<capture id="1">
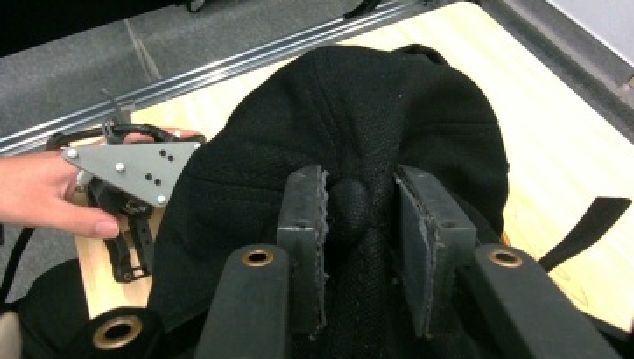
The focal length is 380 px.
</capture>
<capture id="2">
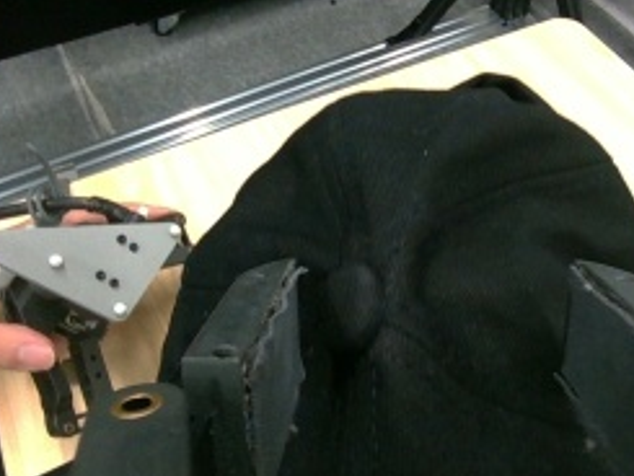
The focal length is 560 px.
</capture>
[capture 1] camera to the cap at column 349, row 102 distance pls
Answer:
Close to 12.0 centimeters.
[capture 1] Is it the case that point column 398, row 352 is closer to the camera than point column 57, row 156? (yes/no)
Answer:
yes
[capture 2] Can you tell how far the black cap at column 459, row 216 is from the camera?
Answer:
Close to 12.5 centimeters.
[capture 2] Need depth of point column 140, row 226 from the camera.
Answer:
Roughly 29.8 centimeters from the viewpoint.
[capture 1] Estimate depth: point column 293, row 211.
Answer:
8.3 centimeters from the camera.
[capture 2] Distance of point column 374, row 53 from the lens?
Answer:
Point column 374, row 53 sits about 145.9 centimeters away.
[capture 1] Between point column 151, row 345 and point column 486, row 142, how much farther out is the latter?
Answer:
Around 9.8 centimeters, I think.
